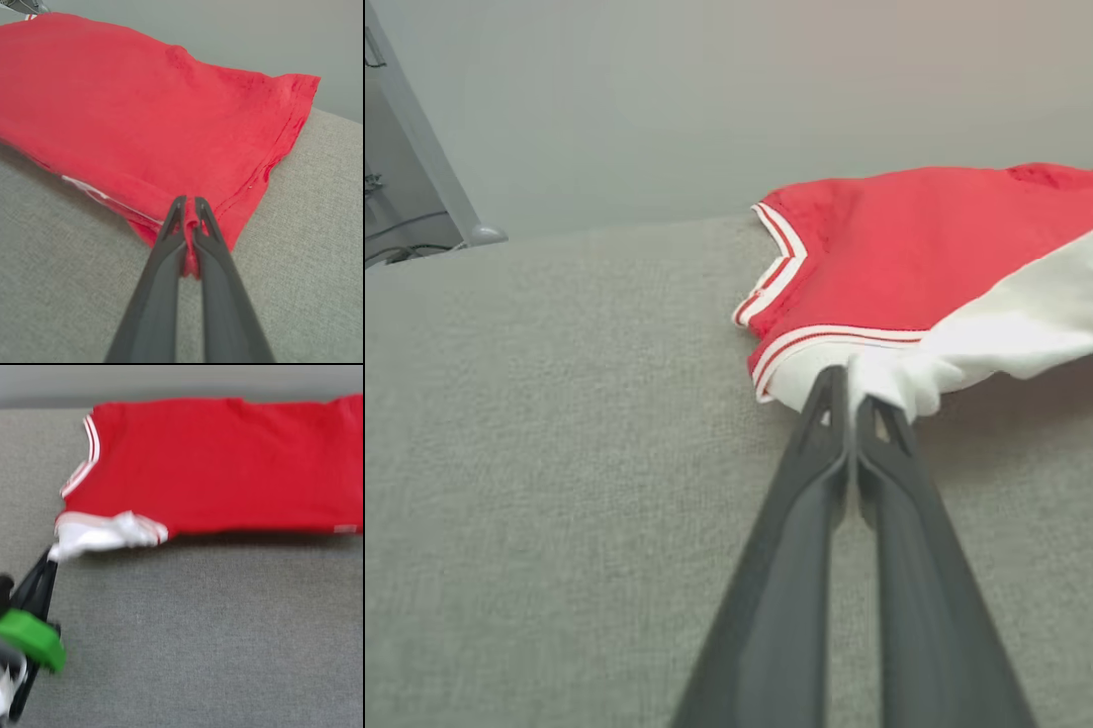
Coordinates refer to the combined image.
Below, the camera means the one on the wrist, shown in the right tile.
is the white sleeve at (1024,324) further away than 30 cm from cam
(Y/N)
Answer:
N
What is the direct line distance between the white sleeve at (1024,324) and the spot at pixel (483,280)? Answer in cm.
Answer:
31.9
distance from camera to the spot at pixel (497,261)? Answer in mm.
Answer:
362
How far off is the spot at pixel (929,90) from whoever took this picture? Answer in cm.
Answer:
49.0
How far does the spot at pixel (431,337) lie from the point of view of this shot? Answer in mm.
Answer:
302
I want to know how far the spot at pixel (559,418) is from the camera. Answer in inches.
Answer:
9.5
